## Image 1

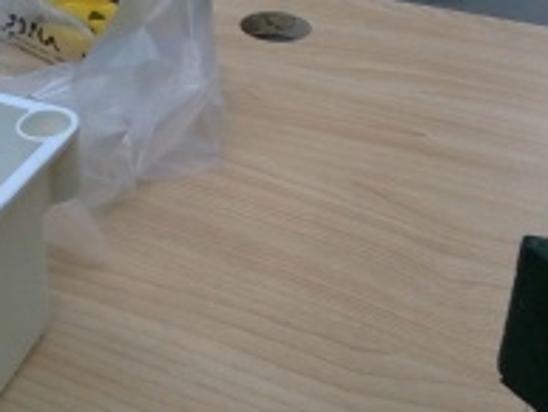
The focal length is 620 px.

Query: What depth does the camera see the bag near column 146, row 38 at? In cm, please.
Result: Along the camera's viewing axis, the bag near column 146, row 38 is 25.9 cm out.
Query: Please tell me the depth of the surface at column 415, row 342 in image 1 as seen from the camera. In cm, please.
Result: The estimated depth of the surface at column 415, row 342 in image 1 from the camera is 23.7 cm.
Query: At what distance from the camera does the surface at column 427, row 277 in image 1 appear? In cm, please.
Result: The depth of the surface at column 427, row 277 in image 1 is 26.4 cm.
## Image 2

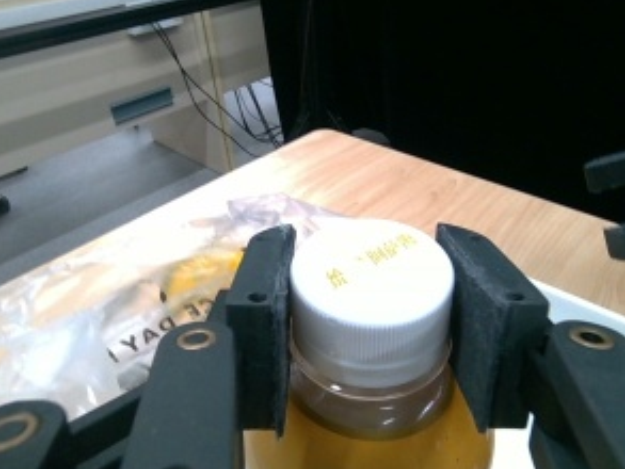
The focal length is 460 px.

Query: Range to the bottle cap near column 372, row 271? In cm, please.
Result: The camera is separated from the bottle cap near column 372, row 271 by 8.3 cm.
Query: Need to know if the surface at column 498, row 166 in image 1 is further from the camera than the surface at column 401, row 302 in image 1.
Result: Yes
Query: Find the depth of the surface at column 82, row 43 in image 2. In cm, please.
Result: The surface at column 82, row 43 in image 2 has a depth from the camera of 128.6 cm.
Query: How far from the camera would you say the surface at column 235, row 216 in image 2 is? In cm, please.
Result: The surface at column 235, row 216 in image 2 has a depth from the camera of 38.9 cm.
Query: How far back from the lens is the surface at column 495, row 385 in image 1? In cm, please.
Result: The camera is separated from the surface at column 495, row 385 in image 1 by 22.7 cm.
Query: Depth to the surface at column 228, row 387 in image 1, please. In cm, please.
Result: The camera's distance to the surface at column 228, row 387 in image 1 comes out to 21.1 cm.
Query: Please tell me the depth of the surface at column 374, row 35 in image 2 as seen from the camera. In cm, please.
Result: Seen from the camera, the surface at column 374, row 35 in image 2 lies at a depth of 152.1 cm.
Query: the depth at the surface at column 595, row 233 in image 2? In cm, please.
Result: The camera sees the surface at column 595, row 233 in image 2 at a depth of 47.4 cm.
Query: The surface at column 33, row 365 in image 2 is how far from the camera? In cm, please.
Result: The scene depth at the surface at column 33, row 365 in image 2 is 27.7 cm.
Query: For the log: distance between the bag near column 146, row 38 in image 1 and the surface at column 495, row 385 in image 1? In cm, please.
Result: A string stretched from the bag near column 146, row 38 in image 1 to the surface at column 495, row 385 in image 1 would measure 18.9 cm.
